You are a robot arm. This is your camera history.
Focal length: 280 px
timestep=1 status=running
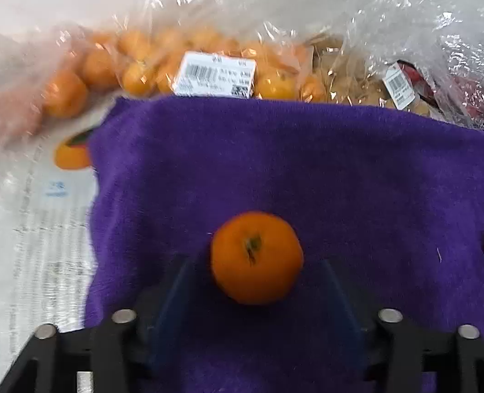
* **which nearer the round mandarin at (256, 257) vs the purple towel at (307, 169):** the round mandarin
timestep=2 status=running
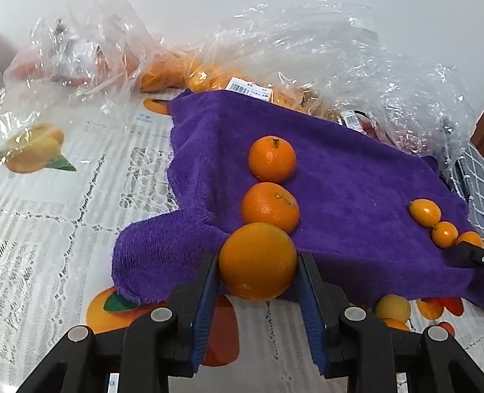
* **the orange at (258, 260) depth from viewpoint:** 4.2 in
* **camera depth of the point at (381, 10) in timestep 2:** 14.1 in
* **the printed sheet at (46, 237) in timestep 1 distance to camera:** 5.6 in
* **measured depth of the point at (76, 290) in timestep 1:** 5.1 in
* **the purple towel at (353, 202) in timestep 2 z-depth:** 10.7 in
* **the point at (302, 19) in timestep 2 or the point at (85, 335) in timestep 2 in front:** the point at (85, 335) in timestep 2
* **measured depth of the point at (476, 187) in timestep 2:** 14.7 in
